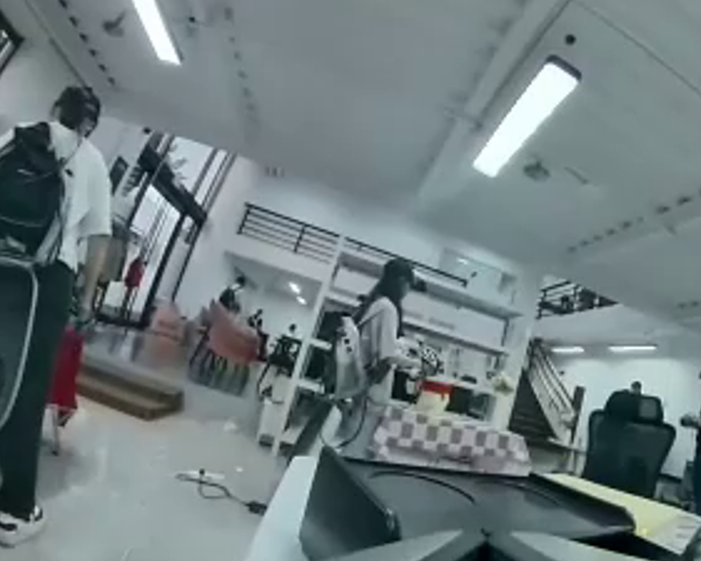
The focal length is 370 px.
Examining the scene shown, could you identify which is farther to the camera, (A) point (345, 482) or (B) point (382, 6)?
(B) point (382, 6)

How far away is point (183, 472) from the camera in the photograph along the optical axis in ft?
7.475

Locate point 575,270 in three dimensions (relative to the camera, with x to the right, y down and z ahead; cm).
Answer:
(256.5, -17.9, 387.2)

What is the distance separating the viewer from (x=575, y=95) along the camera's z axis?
2.055 meters

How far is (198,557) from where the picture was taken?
56.02 inches

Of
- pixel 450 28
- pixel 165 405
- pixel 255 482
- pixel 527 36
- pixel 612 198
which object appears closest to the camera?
pixel 527 36

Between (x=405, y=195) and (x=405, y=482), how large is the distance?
165.36 inches

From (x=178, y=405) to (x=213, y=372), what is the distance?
1391mm

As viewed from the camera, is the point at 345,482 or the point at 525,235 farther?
the point at 525,235

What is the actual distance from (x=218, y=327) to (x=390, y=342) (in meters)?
3.172

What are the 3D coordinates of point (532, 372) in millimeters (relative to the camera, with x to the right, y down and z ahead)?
(2307, 1194, 4383)

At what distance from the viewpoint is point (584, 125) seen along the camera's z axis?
2232 millimetres

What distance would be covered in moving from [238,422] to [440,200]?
3.115 metres

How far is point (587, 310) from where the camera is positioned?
4326 mm

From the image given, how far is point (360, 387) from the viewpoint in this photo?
1.976 m

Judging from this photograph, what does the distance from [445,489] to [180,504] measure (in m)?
2.116

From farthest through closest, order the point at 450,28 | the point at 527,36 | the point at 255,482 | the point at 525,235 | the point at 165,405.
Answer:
the point at 525,235 → the point at 165,405 → the point at 255,482 → the point at 450,28 → the point at 527,36

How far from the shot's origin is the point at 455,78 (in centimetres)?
242.7

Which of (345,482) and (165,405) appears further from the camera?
(165,405)

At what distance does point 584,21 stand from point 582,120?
2.615ft

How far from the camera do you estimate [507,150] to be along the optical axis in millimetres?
2324

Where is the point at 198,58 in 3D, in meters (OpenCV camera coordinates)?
(-1.378, -1.855, 3.184)

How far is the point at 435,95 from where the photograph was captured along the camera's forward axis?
268.5 centimetres
